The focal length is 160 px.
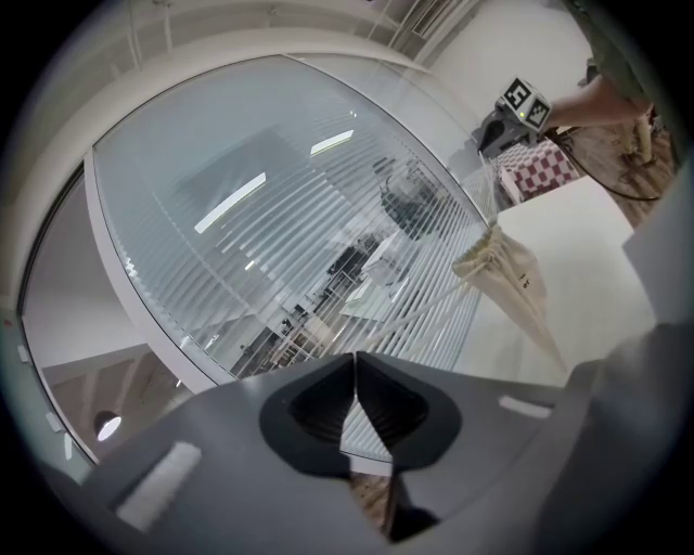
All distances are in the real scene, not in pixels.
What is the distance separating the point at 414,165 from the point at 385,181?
0.223m

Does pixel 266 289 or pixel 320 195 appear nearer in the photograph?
pixel 266 289

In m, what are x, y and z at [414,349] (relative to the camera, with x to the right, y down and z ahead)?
(0.188, 0.207, 0.423)

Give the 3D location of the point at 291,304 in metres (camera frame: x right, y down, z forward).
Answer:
(-0.122, 0.059, 0.336)

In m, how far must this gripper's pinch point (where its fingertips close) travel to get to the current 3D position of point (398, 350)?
0.355

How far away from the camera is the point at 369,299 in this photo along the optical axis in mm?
407

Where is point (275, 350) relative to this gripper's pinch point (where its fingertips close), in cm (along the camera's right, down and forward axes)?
(-15.7, 9.9, 19.4)

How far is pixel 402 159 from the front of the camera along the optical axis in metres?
0.559

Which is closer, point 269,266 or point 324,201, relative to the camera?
point 269,266

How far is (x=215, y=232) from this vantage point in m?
0.296

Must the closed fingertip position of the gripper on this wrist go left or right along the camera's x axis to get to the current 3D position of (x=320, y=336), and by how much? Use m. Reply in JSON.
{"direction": "left", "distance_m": 0.070}

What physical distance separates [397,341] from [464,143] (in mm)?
1475

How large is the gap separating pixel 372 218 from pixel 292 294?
303 mm

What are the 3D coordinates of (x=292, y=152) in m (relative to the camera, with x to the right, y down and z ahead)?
(-0.164, -0.365, 0.397)

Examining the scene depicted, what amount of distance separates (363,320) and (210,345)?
1.108 feet

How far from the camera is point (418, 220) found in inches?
20.49

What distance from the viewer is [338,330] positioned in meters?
0.364

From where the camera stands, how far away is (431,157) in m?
0.634

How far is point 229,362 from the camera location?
25.8 centimetres

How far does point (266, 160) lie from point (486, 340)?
32.35 inches

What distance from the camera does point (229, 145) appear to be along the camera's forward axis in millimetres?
329

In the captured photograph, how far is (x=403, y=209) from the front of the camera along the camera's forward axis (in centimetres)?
50.7

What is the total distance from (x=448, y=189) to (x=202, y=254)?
3.018 ft

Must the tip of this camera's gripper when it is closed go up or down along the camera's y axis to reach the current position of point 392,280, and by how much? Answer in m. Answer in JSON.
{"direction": "up", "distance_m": 0.044}
